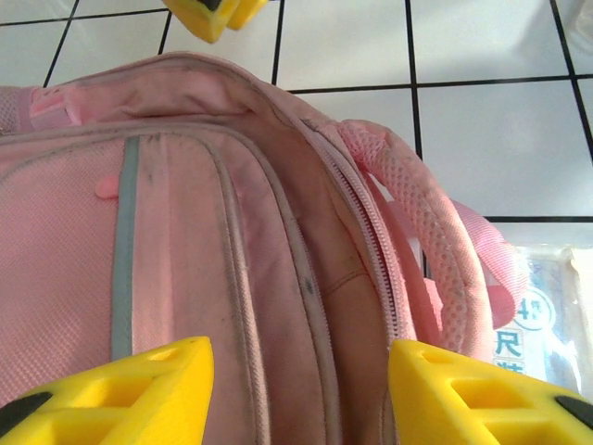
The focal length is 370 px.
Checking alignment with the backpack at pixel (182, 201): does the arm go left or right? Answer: Left
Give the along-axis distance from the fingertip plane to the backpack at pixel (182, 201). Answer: 9.6 cm
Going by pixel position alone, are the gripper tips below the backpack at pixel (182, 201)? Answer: Yes
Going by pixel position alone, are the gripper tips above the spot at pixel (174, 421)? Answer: Yes
